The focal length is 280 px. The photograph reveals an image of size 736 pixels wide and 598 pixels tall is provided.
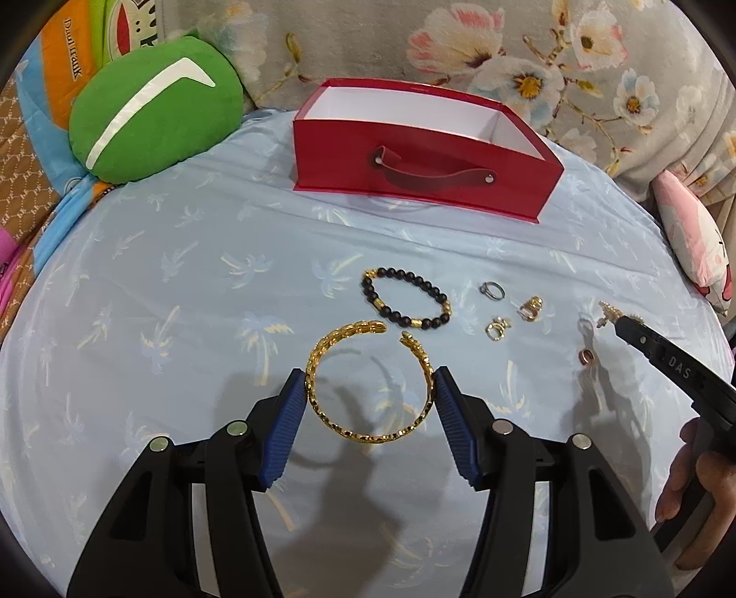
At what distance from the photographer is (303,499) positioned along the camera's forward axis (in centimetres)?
12.5

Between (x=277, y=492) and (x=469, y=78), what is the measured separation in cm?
67.1

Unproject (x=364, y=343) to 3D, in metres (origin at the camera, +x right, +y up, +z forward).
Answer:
(-0.002, -0.031, 0.193)

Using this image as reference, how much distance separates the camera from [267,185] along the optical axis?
318mm

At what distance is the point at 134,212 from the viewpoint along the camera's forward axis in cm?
27.7

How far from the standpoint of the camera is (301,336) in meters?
0.19

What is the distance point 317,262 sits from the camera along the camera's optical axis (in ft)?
0.78

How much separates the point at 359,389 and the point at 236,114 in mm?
551

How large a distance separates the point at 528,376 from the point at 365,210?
0.23 metres

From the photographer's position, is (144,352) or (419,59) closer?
(144,352)

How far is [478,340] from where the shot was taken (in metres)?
0.20

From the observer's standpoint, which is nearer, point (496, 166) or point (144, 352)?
point (144, 352)

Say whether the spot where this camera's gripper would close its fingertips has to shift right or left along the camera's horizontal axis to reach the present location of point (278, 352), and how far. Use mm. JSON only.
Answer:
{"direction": "left", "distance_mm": 60}

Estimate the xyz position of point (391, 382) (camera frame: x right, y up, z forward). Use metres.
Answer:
(0.015, -0.054, 0.176)

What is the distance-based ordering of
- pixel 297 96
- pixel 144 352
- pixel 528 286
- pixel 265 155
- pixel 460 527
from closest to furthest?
pixel 460 527
pixel 144 352
pixel 528 286
pixel 265 155
pixel 297 96

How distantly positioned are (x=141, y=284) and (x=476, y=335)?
299 millimetres

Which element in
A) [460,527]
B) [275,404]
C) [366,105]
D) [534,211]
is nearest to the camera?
[275,404]

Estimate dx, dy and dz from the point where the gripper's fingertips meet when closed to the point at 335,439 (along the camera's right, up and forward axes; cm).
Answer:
(-1.9, -4.7, 1.9)

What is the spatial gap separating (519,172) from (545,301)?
15.4 cm

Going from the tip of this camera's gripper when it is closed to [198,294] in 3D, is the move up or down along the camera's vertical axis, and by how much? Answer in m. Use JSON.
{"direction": "up", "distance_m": 0.038}

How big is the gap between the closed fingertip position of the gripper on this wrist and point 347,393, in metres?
0.05

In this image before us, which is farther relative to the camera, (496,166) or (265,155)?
(265,155)

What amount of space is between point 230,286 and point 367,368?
0.13 m

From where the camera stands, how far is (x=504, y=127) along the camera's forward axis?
0.40m

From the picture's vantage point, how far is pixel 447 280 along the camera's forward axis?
0.24 metres

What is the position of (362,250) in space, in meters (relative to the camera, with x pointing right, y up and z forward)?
(-0.005, 0.042, 0.249)

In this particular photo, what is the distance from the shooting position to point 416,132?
0.825 ft
